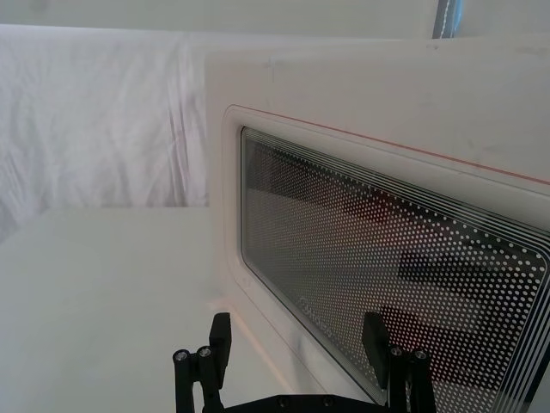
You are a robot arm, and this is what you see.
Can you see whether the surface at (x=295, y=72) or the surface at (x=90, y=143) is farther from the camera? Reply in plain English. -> It's the surface at (x=90, y=143).
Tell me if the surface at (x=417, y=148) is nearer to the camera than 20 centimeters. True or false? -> True
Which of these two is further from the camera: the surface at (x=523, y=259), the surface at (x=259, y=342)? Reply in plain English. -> The surface at (x=259, y=342) is further.
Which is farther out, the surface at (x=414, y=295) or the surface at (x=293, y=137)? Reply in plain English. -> That's the surface at (x=293, y=137).
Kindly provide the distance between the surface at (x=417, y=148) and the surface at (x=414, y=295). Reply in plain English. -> They're about 7.6 centimeters apart.
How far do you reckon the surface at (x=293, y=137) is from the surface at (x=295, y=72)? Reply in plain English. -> Around 3.8 centimeters, point to point.
